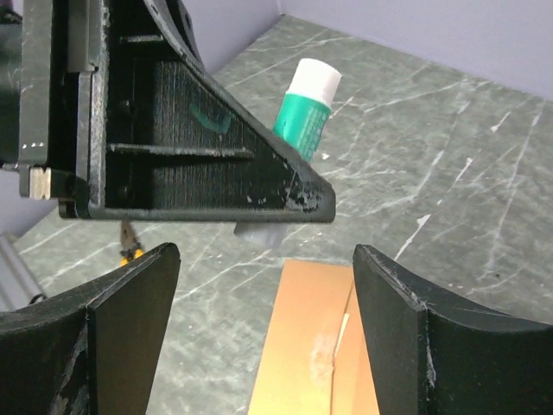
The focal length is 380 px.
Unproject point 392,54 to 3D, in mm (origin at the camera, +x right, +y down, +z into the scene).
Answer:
(213, -280, 681)

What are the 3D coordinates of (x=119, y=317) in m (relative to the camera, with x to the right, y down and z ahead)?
(-0.041, 0.029, 0.098)

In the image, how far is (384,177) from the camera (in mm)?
543

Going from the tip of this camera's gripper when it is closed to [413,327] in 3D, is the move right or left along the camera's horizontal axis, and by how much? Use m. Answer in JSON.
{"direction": "right", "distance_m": 0.035}

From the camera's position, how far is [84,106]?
0.122m

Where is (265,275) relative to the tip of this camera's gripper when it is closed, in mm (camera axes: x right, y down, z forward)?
(-10, 72, 352)

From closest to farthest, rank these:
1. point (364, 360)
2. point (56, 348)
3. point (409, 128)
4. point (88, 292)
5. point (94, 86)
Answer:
1. point (56, 348)
2. point (88, 292)
3. point (94, 86)
4. point (364, 360)
5. point (409, 128)

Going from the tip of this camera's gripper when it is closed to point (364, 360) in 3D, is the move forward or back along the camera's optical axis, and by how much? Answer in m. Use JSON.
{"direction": "forward", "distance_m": 0.266}

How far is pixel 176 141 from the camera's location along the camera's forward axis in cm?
13.4

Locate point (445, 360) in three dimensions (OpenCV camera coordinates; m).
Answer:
(0.031, 0.028, 0.068)

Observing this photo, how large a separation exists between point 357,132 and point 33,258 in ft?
1.835

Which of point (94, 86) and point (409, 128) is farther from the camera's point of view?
point (409, 128)

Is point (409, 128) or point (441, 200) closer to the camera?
point (441, 200)

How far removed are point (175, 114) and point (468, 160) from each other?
50.3 cm

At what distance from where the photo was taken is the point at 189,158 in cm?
13.4

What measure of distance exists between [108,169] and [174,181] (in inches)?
0.87

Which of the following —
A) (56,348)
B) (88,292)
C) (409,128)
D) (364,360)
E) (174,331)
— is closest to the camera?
(56,348)

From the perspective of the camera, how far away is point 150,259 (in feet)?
0.407

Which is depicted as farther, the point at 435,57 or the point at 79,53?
the point at 435,57

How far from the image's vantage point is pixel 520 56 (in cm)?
55.0

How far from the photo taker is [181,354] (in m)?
0.467

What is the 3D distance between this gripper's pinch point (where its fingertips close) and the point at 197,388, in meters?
0.363

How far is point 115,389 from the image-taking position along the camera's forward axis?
0.313 feet

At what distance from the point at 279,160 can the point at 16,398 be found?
0.318 ft

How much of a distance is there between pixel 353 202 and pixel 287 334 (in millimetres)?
203

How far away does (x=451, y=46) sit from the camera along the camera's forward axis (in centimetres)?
61.6

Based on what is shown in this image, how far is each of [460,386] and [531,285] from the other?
450 millimetres
